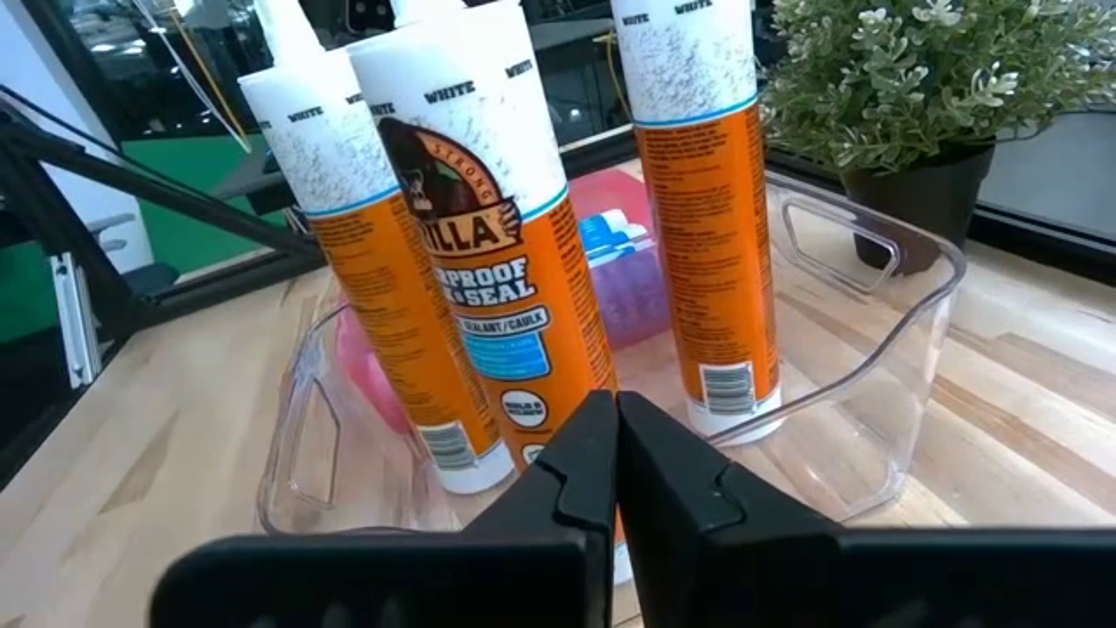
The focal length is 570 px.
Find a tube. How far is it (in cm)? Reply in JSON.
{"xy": [687, 60], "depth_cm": 19.6}
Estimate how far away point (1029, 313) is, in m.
0.31
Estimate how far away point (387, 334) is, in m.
0.25
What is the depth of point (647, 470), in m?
0.08
